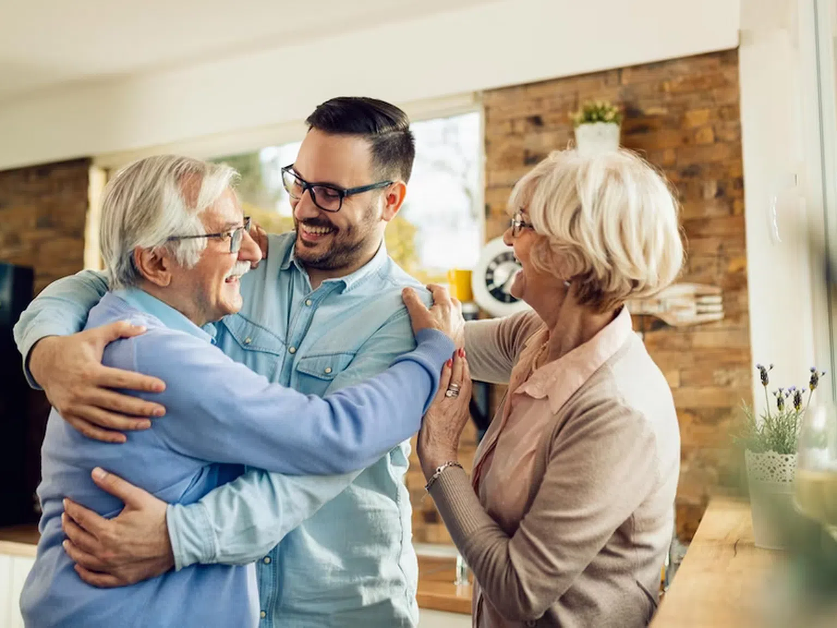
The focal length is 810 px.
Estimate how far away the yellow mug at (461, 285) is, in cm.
382.8
